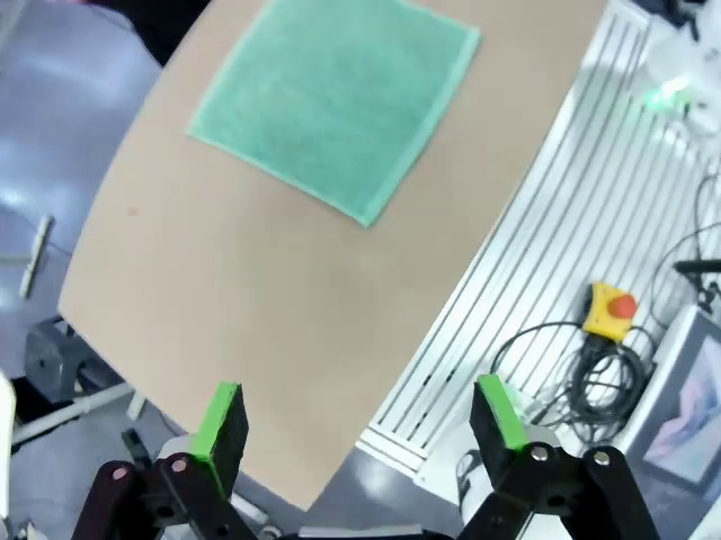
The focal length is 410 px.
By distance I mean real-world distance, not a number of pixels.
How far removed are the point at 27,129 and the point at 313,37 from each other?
2.290 metres

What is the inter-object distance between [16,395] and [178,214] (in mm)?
1418

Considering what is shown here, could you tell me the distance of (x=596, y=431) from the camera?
0.606 m

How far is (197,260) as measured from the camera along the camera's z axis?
587 mm

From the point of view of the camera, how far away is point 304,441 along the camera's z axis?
22.35 inches

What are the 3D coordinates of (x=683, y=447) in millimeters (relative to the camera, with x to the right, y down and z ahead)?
(602, 314, 540)

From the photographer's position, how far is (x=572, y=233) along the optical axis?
627mm

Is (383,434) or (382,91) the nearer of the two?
(382,91)

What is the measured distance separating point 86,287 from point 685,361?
3.523ft

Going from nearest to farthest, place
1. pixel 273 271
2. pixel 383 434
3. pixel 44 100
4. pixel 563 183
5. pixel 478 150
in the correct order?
pixel 478 150, pixel 273 271, pixel 563 183, pixel 383 434, pixel 44 100

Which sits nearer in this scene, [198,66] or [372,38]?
[372,38]

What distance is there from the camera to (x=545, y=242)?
2.084 feet

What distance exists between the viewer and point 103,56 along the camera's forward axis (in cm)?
162.2

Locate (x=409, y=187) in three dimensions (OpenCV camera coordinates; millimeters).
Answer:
(67, -122, 534)

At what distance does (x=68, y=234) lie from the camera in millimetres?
1668

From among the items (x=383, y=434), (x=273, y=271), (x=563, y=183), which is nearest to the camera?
(x=273, y=271)

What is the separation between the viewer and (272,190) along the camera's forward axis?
56.5 centimetres

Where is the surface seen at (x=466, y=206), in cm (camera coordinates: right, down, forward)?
(14.2, -9.5, 52.2)

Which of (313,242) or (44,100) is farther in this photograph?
(44,100)

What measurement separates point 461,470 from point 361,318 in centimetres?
27.5

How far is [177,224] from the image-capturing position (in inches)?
23.30

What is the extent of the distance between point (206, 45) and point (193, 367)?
0.532 m

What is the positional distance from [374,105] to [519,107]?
0.204m
